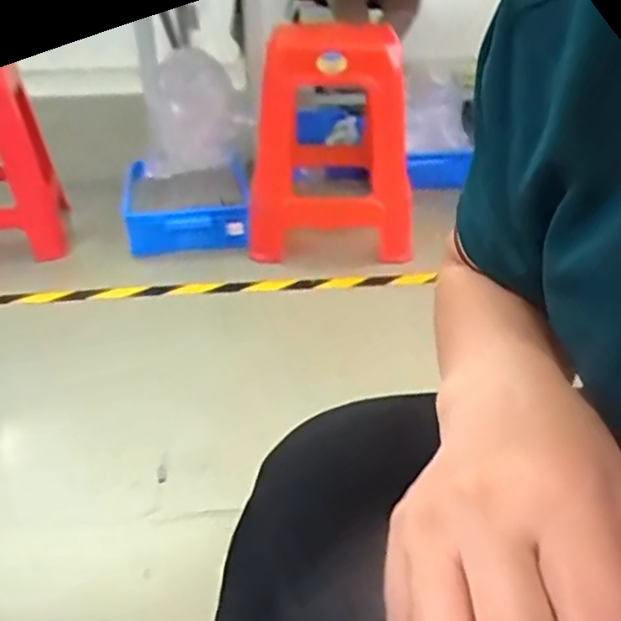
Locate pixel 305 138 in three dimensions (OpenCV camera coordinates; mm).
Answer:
(-16, -497, 1814)

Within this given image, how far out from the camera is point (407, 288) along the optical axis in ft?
4.75

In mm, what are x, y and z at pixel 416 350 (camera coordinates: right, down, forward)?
(244, 92, 1446)

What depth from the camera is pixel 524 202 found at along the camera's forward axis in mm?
266

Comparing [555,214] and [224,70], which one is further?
[224,70]

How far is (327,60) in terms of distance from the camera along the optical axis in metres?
1.17

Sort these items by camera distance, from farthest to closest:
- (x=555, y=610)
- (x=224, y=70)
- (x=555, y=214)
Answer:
(x=224, y=70) > (x=555, y=214) > (x=555, y=610)

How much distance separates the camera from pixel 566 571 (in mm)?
187

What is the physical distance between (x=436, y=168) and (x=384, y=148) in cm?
54.6

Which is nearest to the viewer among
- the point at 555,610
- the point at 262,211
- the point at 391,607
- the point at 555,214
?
the point at 555,610

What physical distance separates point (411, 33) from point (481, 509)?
6.596 feet

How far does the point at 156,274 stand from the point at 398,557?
4.878 feet

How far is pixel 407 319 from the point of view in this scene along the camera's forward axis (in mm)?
1457

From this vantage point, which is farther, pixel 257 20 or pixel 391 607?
pixel 257 20

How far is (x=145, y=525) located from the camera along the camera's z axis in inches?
33.90

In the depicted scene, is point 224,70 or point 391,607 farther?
point 224,70

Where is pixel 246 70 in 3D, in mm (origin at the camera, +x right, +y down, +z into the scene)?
(-179, -672, 1758)

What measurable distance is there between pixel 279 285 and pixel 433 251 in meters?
0.52

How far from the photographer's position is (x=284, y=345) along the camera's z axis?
1378 millimetres

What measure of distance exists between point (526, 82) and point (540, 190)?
0.04m

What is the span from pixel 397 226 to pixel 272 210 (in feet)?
0.91

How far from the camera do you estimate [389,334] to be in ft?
4.69

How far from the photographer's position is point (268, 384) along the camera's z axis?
1.36 meters
